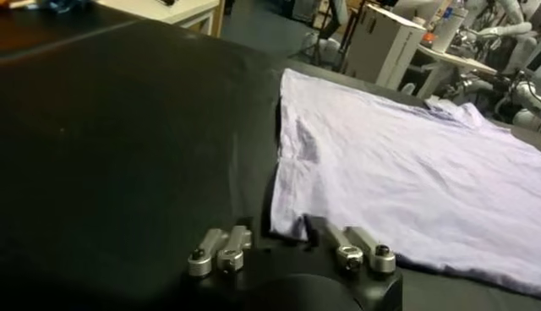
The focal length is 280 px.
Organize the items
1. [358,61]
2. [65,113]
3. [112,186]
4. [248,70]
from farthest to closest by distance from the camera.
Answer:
1. [358,61]
2. [248,70]
3. [65,113]
4. [112,186]

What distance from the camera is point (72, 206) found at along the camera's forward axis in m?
0.198

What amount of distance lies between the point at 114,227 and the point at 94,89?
217 millimetres

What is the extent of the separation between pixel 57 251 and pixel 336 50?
3.724 metres

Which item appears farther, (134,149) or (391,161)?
(391,161)

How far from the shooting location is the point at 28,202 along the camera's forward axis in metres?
0.192

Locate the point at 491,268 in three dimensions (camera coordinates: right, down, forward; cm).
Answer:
(19.9, 10.1, 24.7)

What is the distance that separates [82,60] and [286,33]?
4639mm

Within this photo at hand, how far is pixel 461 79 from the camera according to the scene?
197.0cm

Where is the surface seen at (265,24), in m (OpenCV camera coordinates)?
(-0.087, -2.243, 4.721)

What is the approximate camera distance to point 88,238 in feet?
0.599

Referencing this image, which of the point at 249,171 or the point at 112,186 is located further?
the point at 249,171

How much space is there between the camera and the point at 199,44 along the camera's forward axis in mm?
562

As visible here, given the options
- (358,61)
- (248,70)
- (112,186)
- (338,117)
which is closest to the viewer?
(112,186)

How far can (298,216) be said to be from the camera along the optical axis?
23.6 centimetres

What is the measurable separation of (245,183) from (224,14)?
194.51 inches

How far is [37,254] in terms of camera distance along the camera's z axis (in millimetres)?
166

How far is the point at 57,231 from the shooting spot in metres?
0.181

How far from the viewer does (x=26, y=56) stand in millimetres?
355

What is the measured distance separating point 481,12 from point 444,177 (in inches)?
107.76

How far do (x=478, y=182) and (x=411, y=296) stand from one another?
0.256 m

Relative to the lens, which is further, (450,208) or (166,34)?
(166,34)

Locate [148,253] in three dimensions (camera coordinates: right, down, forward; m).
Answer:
(-0.082, 0.065, 0.185)
